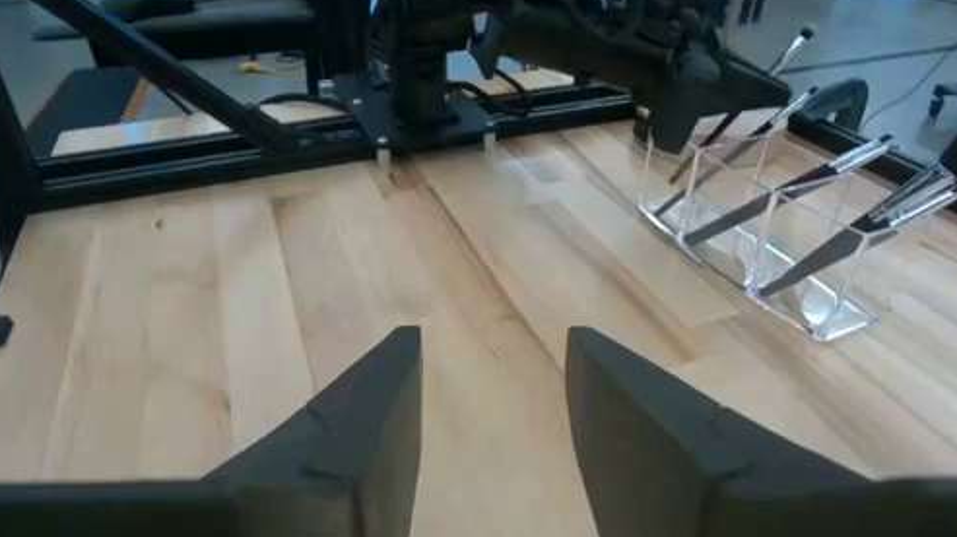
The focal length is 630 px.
how far left-right is the fluffy-headed brush located at (940, 185) relative to the hand
Right: 26.6cm.

With 40cm more along my pointing direction, would I still be short of the fluffy-headed brush located at (940, 185)? (Y/N)
N.

